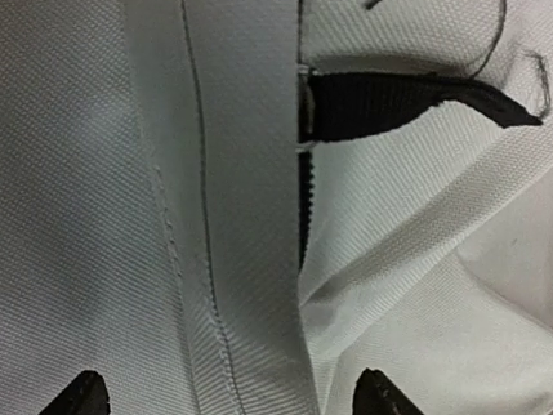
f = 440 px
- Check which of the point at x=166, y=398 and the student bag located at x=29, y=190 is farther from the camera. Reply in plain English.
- Farther: the point at x=166, y=398
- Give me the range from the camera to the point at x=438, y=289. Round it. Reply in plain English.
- Looks like 0.13 metres.
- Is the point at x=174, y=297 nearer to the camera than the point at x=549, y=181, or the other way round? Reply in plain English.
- The point at x=174, y=297 is closest.
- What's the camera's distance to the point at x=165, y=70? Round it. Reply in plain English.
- About 0.09 metres from the camera.
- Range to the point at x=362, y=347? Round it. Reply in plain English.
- Around 0.13 metres.
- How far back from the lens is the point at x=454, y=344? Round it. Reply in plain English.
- Looks like 0.14 metres.
